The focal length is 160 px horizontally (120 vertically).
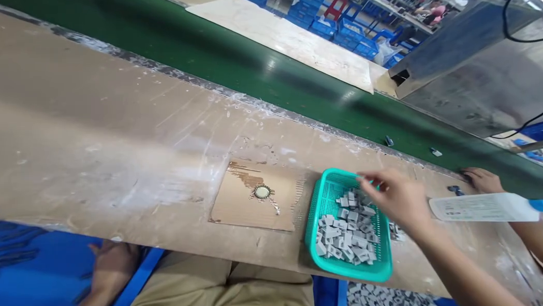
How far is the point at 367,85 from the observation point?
71.5 cm

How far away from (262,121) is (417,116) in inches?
31.73

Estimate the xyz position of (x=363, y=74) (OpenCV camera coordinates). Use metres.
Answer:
(0.439, -0.497, 0.775)

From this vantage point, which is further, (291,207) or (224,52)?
(224,52)

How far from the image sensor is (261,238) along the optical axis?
10.98 inches

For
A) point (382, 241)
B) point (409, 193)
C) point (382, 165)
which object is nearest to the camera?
point (409, 193)

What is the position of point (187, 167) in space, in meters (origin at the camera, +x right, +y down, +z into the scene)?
(-0.153, 0.036, 0.300)

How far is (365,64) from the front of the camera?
0.886 m

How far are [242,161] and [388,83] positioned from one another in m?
0.997

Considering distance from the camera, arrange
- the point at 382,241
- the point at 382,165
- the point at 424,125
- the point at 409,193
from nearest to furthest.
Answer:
the point at 409,193 < the point at 382,241 < the point at 382,165 < the point at 424,125

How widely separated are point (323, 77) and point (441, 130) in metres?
0.704

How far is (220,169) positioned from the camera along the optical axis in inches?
12.45

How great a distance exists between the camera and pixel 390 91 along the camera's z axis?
31.22 inches

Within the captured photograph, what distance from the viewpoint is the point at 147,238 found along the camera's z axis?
0.235 m

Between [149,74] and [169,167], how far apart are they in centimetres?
29.1

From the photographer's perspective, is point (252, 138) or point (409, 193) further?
point (252, 138)

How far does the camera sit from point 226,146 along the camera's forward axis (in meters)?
0.343

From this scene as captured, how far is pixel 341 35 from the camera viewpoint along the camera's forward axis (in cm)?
238.1

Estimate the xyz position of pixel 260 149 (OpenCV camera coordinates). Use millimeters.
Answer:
(-26, -9, 364)

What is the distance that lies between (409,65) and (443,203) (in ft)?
2.836

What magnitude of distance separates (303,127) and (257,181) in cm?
23.4

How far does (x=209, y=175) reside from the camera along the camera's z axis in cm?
30.4

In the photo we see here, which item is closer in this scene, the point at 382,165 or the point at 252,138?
the point at 252,138
